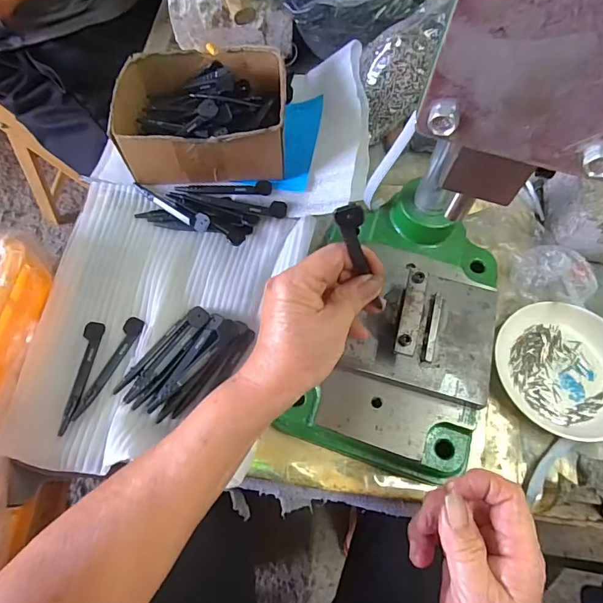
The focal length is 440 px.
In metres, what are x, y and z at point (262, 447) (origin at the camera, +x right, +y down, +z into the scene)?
(-0.031, 0.117, 0.352)

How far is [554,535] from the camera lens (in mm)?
833

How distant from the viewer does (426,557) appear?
273mm

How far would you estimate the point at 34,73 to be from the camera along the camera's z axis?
617 mm

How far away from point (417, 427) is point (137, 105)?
0.41 m

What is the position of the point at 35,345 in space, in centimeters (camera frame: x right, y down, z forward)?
(-23.0, 3.8, 37.4)

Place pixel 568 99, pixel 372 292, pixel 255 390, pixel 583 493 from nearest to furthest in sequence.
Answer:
1. pixel 568 99
2. pixel 255 390
3. pixel 372 292
4. pixel 583 493

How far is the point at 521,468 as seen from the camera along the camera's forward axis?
0.36 m

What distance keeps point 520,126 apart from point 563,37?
0.03 m

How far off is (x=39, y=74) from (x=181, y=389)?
54.8 cm

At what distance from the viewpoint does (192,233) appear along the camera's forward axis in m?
0.43

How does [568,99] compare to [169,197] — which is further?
[169,197]

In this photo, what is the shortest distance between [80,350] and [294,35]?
418mm

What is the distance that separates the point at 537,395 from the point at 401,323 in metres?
0.15

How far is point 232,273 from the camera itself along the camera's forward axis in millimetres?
415

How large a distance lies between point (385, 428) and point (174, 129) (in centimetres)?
33.8

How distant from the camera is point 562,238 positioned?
1.378 ft

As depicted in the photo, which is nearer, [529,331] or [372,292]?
[372,292]

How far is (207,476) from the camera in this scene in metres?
0.25

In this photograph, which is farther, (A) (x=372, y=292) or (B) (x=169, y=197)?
(B) (x=169, y=197)

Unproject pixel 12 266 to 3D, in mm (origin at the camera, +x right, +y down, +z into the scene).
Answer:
(-250, -30, 374)

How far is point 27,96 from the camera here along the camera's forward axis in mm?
636

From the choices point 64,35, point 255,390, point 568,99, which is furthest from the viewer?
point 64,35
